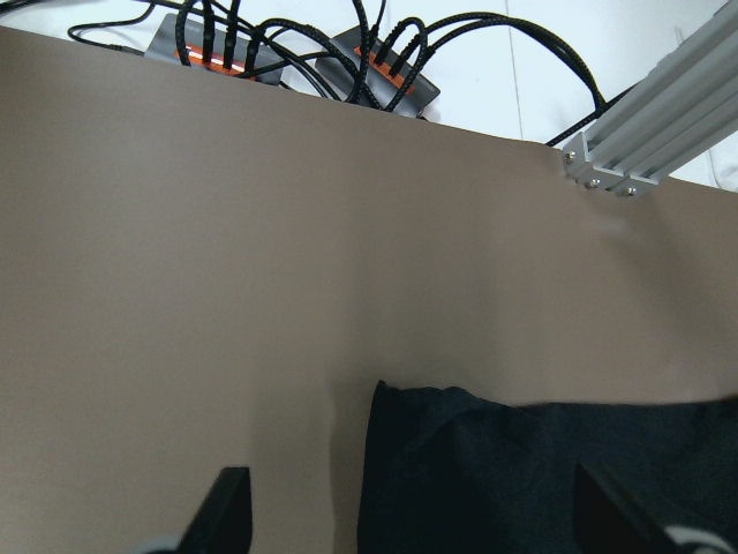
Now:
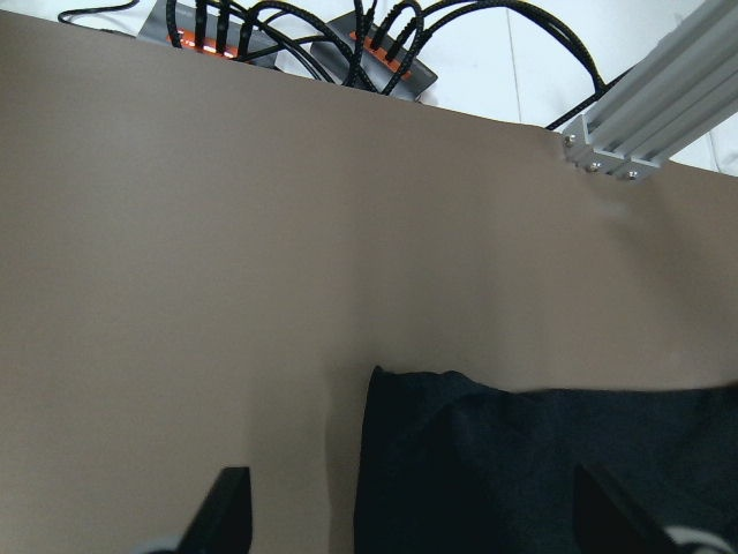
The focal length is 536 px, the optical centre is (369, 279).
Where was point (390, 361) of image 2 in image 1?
[392, 376]
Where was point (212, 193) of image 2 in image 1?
[220, 209]
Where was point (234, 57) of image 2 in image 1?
[241, 72]
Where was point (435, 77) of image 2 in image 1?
[438, 92]
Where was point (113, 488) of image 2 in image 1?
[122, 500]
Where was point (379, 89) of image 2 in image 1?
[383, 105]
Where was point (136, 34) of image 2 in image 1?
[145, 49]
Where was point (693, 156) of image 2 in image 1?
[692, 172]
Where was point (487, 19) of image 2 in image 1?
[489, 36]
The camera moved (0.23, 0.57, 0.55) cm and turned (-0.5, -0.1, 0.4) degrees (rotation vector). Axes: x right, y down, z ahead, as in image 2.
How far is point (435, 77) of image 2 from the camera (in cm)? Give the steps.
Same point in image 1: (438, 92)
Lens distortion: small
Without the rotation = (438, 92) rotated by (0.5, 0.1, -0.4) degrees = (438, 86)
Parallax in y = 86 − 77 = 9 px, too small to triangulate
Estimated depth ≈ 42.3 cm
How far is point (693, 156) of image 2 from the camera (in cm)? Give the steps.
Same point in image 1: (692, 172)
Lens distortion: small
Without the rotation = (692, 172) rotated by (0.5, 0.1, -0.4) degrees = (693, 165)
Parallax in y = 165 − 156 = 9 px, too small to triangulate
Estimated depth ≈ 50.9 cm
